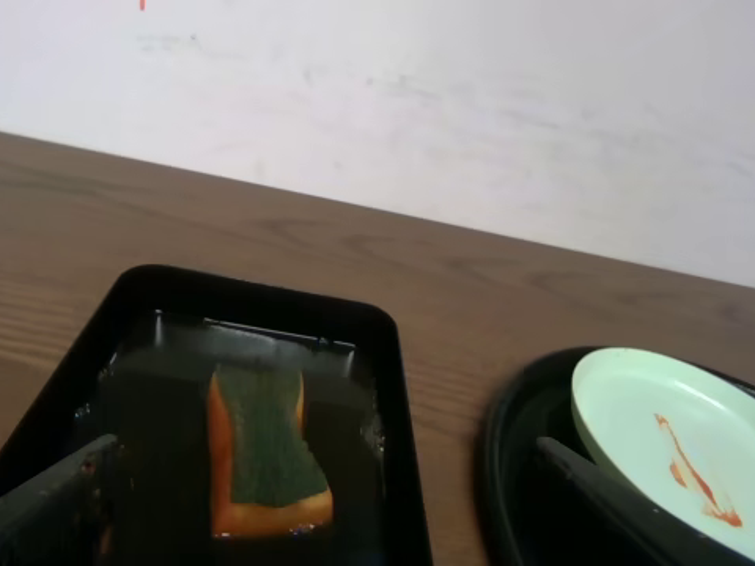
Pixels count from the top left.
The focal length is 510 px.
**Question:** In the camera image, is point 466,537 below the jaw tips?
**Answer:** yes

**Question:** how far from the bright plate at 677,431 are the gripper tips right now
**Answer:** around 38.6 centimetres

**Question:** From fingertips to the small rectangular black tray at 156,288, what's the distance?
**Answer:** around 28.2 centimetres

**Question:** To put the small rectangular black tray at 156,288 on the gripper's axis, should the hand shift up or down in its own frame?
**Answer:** down

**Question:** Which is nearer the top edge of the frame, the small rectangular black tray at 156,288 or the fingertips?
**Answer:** the small rectangular black tray at 156,288

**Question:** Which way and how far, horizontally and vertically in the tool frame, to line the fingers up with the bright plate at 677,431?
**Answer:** 25.8 centimetres to the right, 18.9 centimetres down

